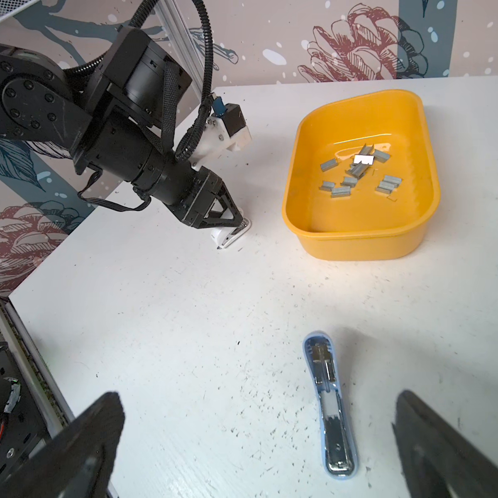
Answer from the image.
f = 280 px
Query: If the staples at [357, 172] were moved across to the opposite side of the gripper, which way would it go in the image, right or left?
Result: left
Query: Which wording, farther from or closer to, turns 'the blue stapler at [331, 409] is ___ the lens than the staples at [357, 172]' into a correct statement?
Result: closer to
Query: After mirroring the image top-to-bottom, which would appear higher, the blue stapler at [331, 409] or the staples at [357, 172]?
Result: the blue stapler
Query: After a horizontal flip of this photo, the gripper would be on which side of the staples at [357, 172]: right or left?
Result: right
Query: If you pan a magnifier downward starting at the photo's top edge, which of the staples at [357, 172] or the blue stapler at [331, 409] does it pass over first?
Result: the staples
